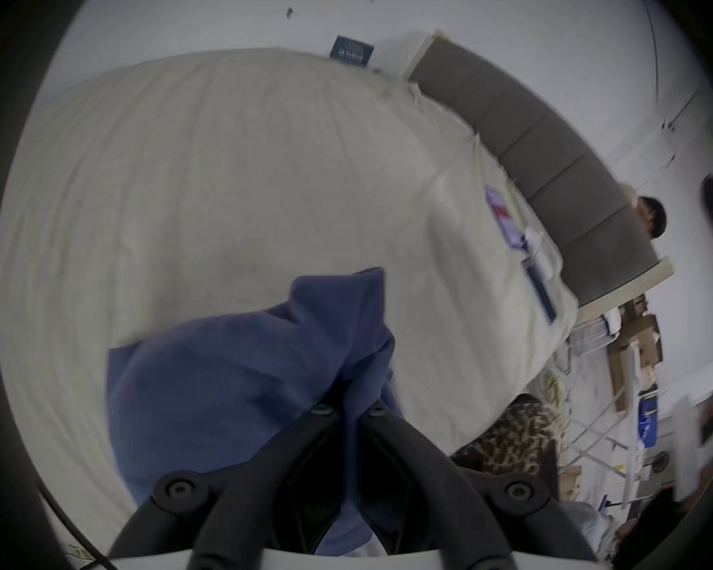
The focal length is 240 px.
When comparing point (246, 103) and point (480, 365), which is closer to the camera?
point (480, 365)

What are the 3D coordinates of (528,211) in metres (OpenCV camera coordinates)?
(0.455, -0.198, 0.502)

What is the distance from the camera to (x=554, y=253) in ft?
1.48

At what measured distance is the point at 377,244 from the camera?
0.901 feet

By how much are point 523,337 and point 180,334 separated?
44.6 cm

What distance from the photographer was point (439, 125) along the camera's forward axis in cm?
55.6

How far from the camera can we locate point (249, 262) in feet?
0.67

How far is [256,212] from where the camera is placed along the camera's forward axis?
0.745 feet

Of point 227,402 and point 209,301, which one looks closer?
point 227,402

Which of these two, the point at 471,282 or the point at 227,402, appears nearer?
the point at 227,402

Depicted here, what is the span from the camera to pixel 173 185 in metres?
0.20

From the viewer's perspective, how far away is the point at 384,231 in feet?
0.94

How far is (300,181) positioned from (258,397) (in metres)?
0.24

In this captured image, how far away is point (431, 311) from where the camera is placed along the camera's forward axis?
26.7 centimetres

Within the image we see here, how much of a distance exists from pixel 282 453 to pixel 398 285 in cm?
22.1

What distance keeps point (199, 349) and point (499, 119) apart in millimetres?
865

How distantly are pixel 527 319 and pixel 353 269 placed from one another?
337 mm

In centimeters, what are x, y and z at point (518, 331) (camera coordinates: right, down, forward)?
(26.9, 7.4, 32.8)

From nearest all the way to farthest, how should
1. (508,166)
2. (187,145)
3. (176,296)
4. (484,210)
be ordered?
(176,296)
(187,145)
(484,210)
(508,166)

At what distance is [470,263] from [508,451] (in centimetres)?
31.7

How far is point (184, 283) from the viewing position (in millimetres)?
169

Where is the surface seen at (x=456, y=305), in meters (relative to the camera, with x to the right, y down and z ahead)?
(0.130, 0.026, 0.289)

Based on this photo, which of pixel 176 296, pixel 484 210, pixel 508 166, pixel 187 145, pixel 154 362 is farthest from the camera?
pixel 508 166
